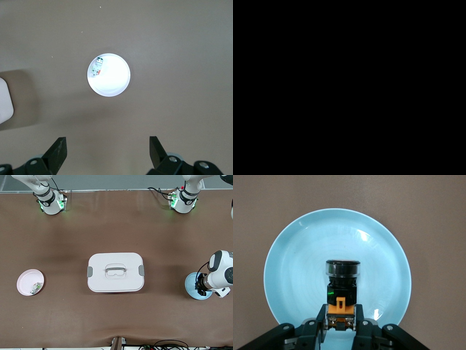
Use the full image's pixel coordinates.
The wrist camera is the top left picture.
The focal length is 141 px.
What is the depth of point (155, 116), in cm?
64.6
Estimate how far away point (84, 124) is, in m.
0.646
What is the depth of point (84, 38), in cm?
59.9
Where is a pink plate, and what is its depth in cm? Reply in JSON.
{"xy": [112, 78], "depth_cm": 61.8}
